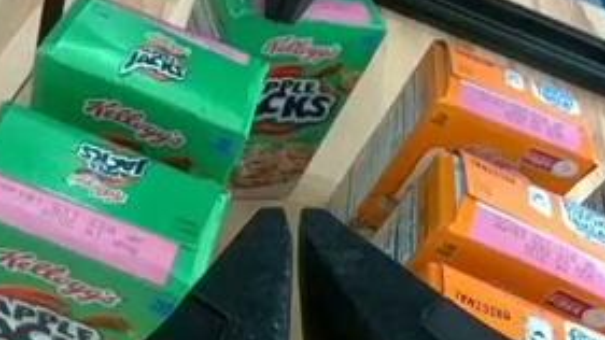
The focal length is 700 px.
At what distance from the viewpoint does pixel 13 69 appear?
0.424 m

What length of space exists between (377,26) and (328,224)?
8.71 inches

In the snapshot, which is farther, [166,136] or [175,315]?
[166,136]

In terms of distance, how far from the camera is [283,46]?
0.293m

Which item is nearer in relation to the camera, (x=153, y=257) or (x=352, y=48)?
(x=153, y=257)

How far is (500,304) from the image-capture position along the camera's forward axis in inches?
8.56

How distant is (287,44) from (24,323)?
0.506ft

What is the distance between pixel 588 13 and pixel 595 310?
0.635 m

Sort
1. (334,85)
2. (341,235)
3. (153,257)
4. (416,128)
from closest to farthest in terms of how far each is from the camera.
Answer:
(341,235), (153,257), (416,128), (334,85)

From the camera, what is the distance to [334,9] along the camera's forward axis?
29.9cm

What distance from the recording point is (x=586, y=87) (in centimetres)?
68.3

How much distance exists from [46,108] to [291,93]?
0.123 m

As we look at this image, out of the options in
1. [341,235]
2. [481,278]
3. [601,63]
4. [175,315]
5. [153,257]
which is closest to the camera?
[175,315]

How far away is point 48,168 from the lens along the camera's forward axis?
18.5 centimetres

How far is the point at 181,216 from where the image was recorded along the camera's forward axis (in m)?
0.191

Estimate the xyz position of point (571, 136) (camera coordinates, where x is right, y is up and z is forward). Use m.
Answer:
(0.109, 0.014, 0.294)

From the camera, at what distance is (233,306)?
73mm

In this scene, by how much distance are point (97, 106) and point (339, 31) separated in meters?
0.116

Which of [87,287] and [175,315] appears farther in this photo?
[87,287]

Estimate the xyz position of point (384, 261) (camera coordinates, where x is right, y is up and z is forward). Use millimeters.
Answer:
(10, -11, 87)

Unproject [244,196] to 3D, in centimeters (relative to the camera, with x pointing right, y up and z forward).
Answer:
(-3.2, -1.4, 38.1)

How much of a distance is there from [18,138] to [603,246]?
0.195m

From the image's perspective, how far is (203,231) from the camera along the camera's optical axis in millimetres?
191
